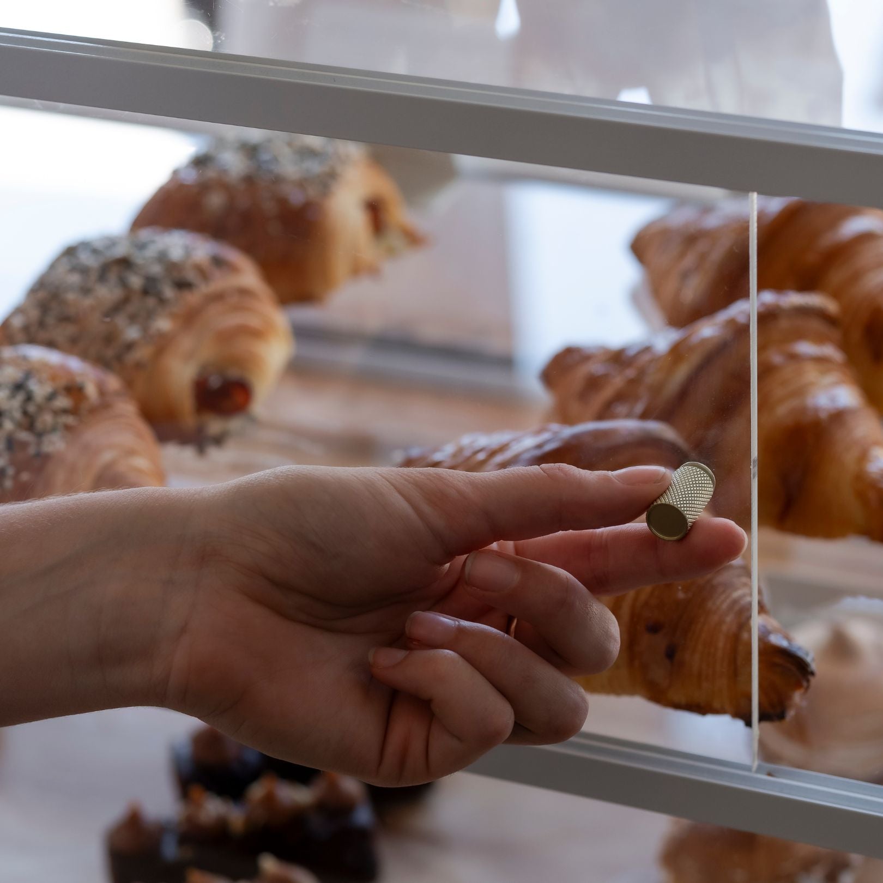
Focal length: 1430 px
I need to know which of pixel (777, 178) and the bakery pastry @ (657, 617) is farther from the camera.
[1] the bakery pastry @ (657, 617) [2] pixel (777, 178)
[1] the bakery pastry @ (657, 617)
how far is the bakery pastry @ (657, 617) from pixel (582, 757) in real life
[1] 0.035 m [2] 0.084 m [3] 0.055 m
[3] 0.055 m
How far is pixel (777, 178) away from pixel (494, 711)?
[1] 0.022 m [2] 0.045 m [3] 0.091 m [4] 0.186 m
[4] 0.186 m
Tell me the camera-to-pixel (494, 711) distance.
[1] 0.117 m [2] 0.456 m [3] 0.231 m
[2] 0.456 m
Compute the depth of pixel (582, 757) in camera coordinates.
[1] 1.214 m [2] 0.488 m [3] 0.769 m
[2] 0.488 m
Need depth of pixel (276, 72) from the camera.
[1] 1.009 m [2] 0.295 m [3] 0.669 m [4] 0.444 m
[4] 0.444 m
